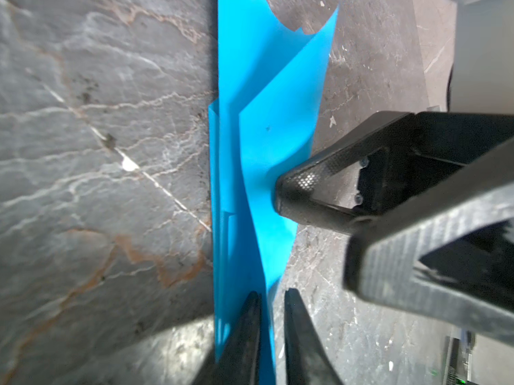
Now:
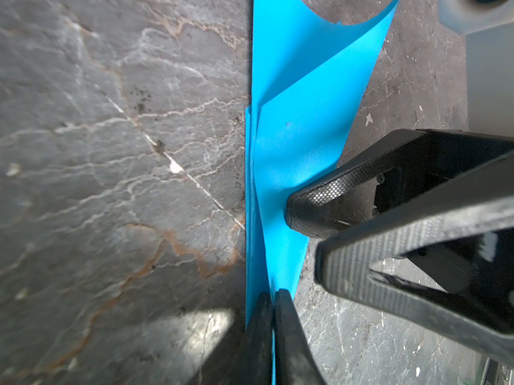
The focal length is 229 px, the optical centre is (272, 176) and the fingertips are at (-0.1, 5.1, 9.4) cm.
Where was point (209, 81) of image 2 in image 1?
[168, 74]
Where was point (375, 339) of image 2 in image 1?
[349, 338]
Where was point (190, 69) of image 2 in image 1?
[146, 60]
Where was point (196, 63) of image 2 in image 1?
[151, 54]
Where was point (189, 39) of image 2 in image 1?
[144, 28]
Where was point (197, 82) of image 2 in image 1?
[153, 74]
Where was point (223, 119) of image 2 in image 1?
[184, 115]
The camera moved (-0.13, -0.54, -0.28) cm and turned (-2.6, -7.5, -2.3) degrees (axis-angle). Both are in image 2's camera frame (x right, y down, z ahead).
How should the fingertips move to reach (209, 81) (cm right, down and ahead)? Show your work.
Match in image 1: (168, 74)
Lens distortion: small
Without the rotation = (168, 74) rotated by (2.6, 7.5, 2.3) degrees = (205, 63)
Parallax in y = 63 − 81 = -18 px
Pixels from centre = 63 − 176 = -113 px
Depth = (focal length × move down − pixels from centre × move ahead) / parallax = (229 × (-0.54) − (-113) × (-0.28)) / (-18) = (-123.66 − 31.64) / (-18) = -155.3 / (-18) = 8.6 cm
Right of the camera ≈ -2.4 cm
Down from the camera ≈ -3.4 cm
From the fingertips = (right, down, depth) − fingertips = (-2.4, -3.4, 8.6) − (-0.1, 5.1, 9.4) = (-2.3, -8.5, -0.8) cm
Would closing now pinch that exact spot? no
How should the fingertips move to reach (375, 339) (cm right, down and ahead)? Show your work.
Match in image 1: (349, 338)
Lens distortion: small
Without the rotation = (349, 338) rotated by (2.6, 7.5, 2.3) degrees = (374, 334)
Parallax in y = 334 − 339 = -5 px, too small to triangulate
Depth by eye ≈ 15.3 cm
Right of the camera ≈ 6.9 cm
Down from the camera ≈ 10.3 cm
From the fingertips = (right, down, depth) − fingertips = (6.9, 10.3, 15.3) − (-0.1, 5.1, 9.4) = (7.0, 5.2, 5.9) cm
Would closing now pinch that exact spot? no
